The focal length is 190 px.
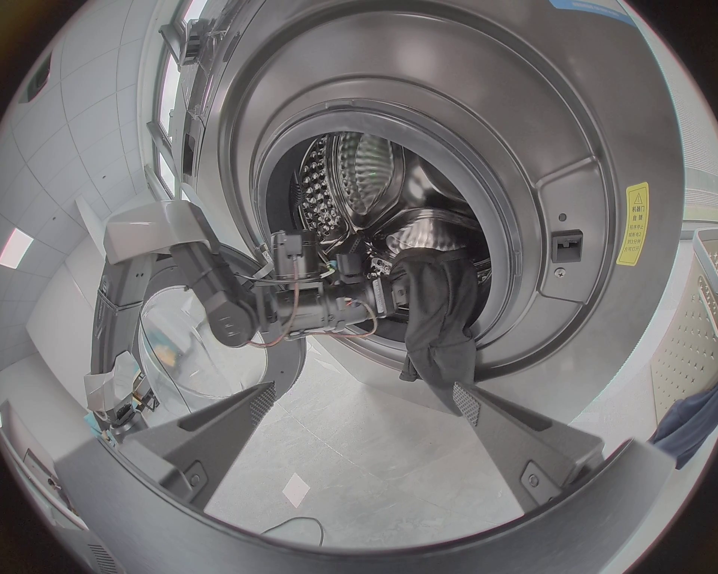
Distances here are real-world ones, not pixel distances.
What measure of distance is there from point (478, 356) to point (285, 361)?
383mm

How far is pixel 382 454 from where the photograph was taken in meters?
0.36

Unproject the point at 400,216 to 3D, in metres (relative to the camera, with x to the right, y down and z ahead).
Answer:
(0.101, -0.173, 0.455)

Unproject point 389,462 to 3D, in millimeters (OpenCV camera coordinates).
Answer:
(67, 396, 341)

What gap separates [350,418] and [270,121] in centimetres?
62.4

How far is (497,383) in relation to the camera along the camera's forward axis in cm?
20.8

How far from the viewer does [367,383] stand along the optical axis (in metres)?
0.54

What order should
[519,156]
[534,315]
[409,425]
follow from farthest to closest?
[409,425] → [534,315] → [519,156]

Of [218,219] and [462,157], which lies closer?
[462,157]

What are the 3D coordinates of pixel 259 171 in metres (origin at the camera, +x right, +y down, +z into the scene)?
(-0.111, -0.128, 0.182)

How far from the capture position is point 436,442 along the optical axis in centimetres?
34.3

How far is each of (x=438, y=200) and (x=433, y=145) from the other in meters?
0.32

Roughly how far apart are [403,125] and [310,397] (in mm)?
703

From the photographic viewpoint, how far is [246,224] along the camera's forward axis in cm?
28.8

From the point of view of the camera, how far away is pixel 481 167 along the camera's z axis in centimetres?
9.0

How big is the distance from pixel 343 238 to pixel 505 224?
0.48 m

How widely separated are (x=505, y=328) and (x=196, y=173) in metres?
0.48

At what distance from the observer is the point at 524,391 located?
0.621 feet

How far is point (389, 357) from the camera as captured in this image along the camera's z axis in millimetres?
350

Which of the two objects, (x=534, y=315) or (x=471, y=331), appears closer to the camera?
(x=534, y=315)

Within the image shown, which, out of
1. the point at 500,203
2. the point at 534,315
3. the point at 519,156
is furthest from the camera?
the point at 534,315

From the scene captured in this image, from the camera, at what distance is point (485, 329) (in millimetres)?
175

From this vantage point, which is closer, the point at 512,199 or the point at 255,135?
the point at 512,199
